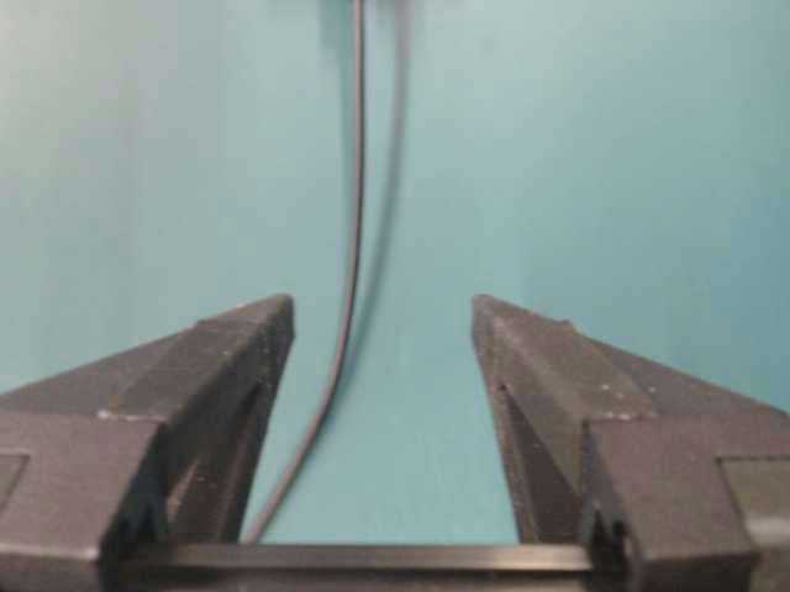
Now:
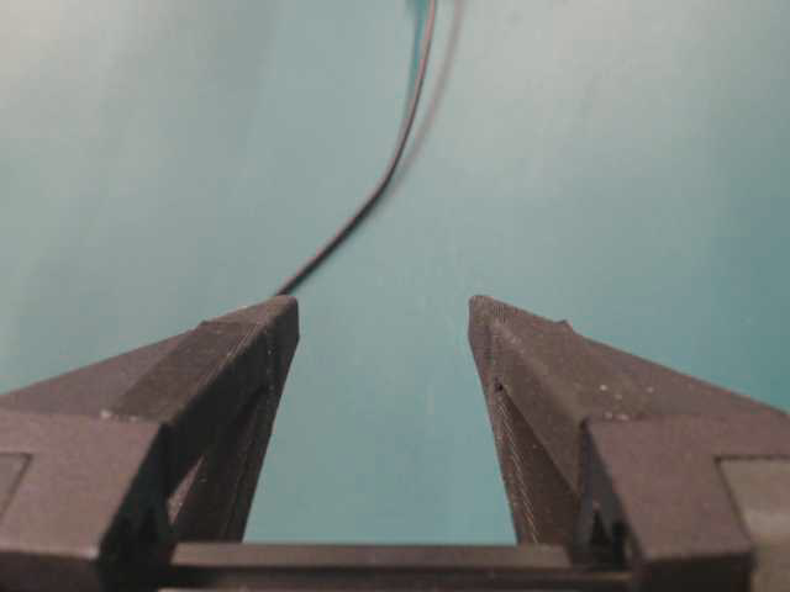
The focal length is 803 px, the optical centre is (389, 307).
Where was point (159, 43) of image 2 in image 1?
out of view
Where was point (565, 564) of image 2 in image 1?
on the gripper
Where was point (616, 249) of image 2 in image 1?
hidden
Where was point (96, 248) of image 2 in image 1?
out of view
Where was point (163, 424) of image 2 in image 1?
on the gripper
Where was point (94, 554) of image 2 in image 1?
on the gripper
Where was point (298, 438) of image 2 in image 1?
out of view
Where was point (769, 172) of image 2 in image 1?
out of view
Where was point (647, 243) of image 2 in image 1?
hidden
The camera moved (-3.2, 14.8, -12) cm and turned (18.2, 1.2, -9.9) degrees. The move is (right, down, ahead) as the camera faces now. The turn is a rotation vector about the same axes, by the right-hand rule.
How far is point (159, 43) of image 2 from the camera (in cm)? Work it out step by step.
Match in image 1: out of view, so can't triangulate
Depth by eye ≈ 40.3 cm
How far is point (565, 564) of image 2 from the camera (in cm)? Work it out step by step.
Match in image 1: it moves with the camera, so can't triangulate
Depth by eye ≈ 6.8 cm
